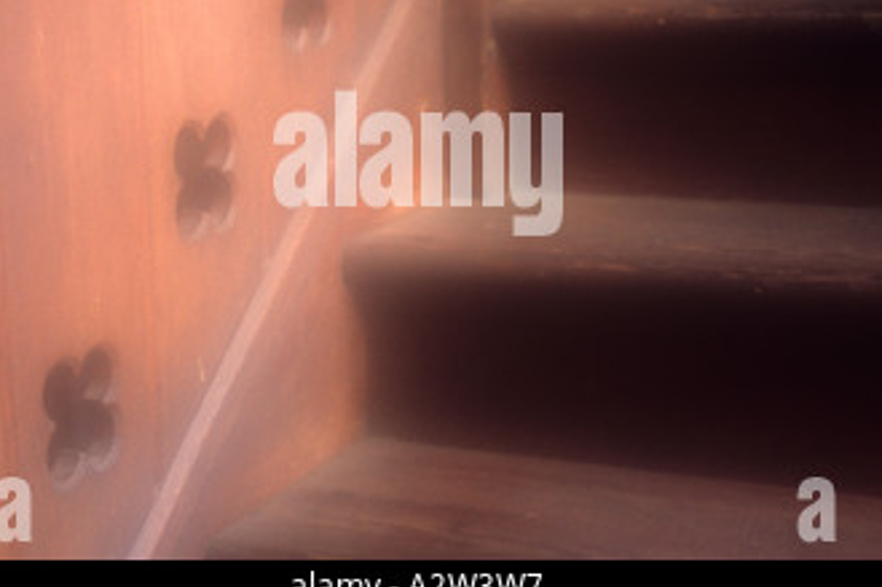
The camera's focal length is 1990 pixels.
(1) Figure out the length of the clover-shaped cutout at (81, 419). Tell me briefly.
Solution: The longest side of the clover-shaped cutout at (81, 419) is approximately 0.09 meters.
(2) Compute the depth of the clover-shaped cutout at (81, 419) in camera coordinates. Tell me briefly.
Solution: The clover-shaped cutout at (81, 419) sits 1.33 meters from the camera.
